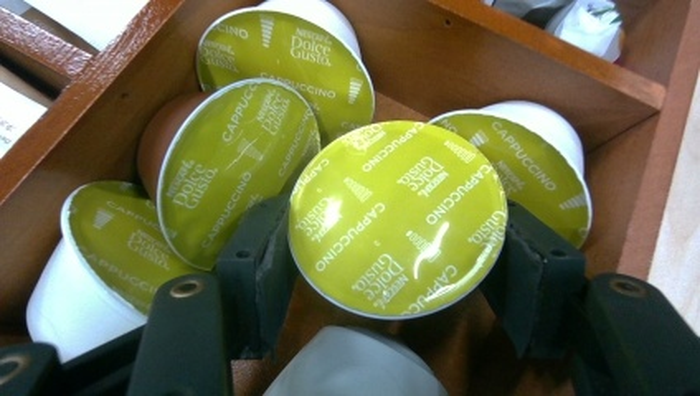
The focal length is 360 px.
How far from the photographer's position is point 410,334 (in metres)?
0.117

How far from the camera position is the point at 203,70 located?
104mm

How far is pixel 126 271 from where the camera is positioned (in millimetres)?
74

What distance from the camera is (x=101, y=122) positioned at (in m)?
0.083

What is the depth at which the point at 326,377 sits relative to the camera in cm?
7.8

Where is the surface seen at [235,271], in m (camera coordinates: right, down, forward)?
(-0.021, 0.013, 0.064)

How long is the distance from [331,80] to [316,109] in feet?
0.039

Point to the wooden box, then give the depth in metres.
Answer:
(529, 63), 0.096 metres

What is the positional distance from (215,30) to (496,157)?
8.0 cm

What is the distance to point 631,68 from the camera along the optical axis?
0.372 feet

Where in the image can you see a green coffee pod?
(398, 216)

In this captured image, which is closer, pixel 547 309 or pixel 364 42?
pixel 547 309

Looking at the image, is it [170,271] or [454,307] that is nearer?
[170,271]

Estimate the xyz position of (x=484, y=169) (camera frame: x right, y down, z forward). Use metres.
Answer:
(0.028, -0.006, 0.075)

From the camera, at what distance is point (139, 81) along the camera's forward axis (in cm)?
8.7

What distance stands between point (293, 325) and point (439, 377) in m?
0.050

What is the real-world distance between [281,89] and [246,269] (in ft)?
0.167

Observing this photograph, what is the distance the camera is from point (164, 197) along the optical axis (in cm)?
7.7

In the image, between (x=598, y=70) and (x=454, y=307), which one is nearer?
(x=598, y=70)
